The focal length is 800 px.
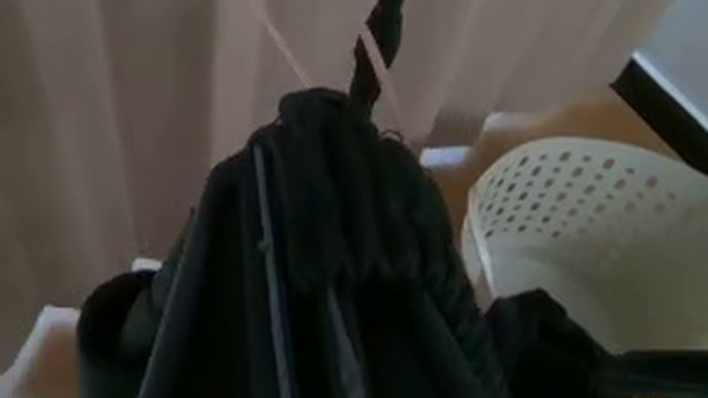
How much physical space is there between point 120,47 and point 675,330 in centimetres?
100.1

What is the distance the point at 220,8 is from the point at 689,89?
1128mm

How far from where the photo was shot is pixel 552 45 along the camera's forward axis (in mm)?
1528

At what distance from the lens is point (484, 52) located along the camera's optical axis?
1395mm

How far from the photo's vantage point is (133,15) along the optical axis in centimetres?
87.7

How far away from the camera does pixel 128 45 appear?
0.91 metres

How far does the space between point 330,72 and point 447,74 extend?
229 millimetres

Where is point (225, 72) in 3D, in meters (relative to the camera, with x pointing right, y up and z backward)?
(-0.166, 0.163, -1.012)

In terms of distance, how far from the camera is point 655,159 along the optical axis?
1.35m

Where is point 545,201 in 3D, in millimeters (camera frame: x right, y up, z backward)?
(322, -5, -1453)

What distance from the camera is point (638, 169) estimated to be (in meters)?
1.37

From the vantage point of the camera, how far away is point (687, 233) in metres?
1.37

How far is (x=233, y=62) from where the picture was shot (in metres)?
1.01

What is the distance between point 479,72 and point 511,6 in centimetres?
16.6

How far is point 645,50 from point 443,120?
0.49 metres

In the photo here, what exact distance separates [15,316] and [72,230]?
0.766 feet

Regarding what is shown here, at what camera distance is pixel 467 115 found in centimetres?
157.4

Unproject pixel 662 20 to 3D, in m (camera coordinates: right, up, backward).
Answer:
(0.590, 0.348, -1.675)
